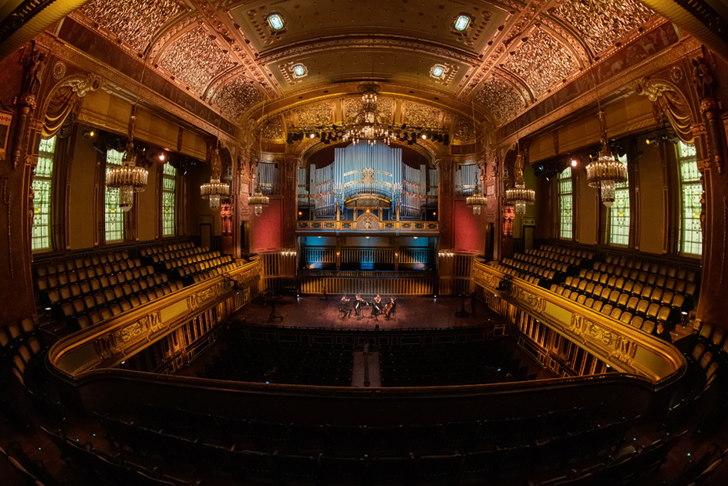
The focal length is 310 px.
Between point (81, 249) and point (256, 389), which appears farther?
point (81, 249)

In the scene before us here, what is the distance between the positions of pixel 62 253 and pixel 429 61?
12136 millimetres

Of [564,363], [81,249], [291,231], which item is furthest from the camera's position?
[291,231]

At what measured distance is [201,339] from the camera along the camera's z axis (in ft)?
30.7

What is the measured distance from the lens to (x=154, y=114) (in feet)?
29.8

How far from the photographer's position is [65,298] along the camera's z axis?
6.80m

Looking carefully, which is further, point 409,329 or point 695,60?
point 409,329

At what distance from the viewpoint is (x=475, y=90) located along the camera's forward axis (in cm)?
1088

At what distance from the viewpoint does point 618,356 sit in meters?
6.21

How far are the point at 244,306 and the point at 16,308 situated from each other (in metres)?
7.63

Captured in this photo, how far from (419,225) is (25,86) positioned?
1295 centimetres

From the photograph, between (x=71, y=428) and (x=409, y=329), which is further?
(x=409, y=329)

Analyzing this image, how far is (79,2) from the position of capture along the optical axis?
3224mm

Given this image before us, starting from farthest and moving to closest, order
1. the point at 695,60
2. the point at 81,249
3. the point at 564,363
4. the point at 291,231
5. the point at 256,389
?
the point at 291,231 > the point at 81,249 > the point at 564,363 > the point at 695,60 > the point at 256,389

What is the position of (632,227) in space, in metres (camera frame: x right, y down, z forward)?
(8.74, -0.49, 10.03)

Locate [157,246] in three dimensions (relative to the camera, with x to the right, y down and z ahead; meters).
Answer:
(-7.89, 0.14, 11.85)

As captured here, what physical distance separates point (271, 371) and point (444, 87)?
1052 centimetres

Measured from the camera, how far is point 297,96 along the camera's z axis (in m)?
11.7

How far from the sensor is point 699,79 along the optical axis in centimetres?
523

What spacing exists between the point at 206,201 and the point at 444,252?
11306 millimetres

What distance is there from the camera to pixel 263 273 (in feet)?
48.3

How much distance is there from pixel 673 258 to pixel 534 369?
5.01 m

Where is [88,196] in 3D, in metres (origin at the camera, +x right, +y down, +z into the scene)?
(-8.90, -1.50, 10.02)
